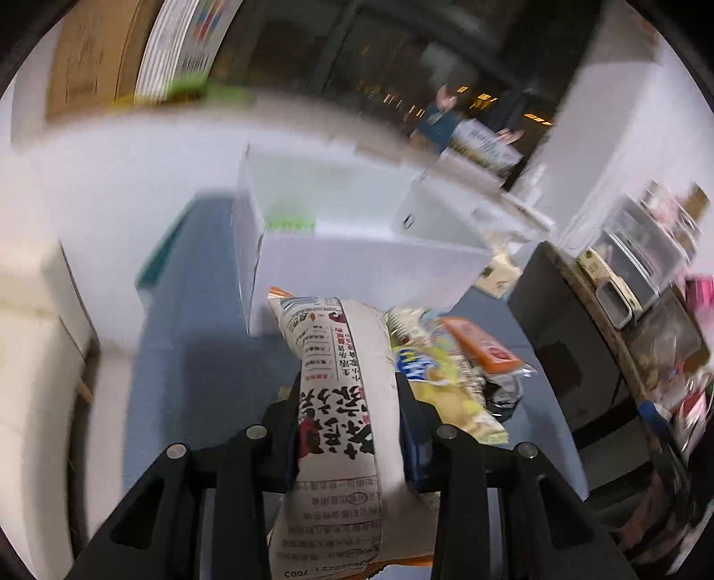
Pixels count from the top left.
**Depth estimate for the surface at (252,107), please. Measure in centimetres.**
approximately 40.6 cm

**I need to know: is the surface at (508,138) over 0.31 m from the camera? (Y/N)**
Y

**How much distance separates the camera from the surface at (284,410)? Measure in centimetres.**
approximately 8.7 cm

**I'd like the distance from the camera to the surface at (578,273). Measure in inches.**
approximately 22.7 in

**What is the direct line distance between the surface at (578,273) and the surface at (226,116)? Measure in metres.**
approximately 0.897 m

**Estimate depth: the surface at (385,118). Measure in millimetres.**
approximately 812 mm

